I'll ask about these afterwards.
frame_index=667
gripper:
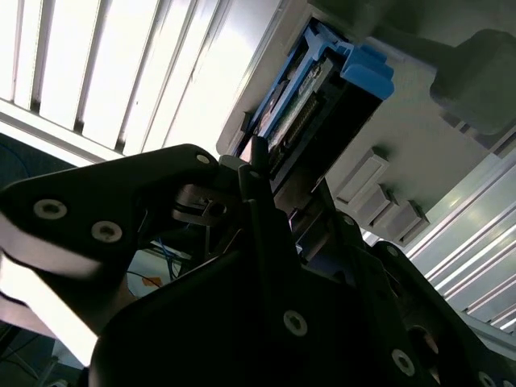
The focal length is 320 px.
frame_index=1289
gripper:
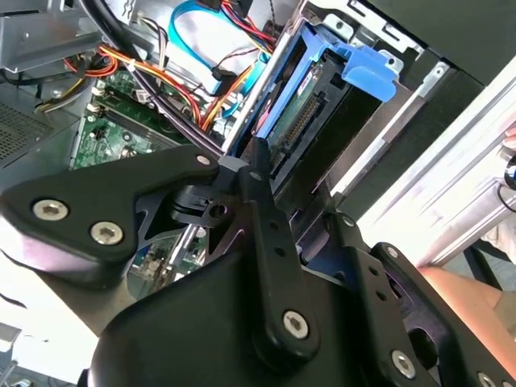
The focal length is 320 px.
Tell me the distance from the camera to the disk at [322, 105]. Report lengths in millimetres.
about 137 mm
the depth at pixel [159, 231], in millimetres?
about 107 mm
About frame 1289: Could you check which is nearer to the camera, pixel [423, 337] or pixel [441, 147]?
pixel [423, 337]
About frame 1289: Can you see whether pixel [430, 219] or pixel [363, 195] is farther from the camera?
pixel [430, 219]
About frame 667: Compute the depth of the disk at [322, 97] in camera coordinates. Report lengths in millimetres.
about 118 mm
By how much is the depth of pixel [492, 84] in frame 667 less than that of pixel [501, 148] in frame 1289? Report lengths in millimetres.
251 mm
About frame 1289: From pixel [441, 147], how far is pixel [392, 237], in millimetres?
about 139 mm
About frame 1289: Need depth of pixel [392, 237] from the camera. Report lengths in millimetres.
about 443 mm
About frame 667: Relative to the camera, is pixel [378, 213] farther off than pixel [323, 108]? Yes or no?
yes
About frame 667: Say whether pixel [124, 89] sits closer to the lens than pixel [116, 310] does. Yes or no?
no
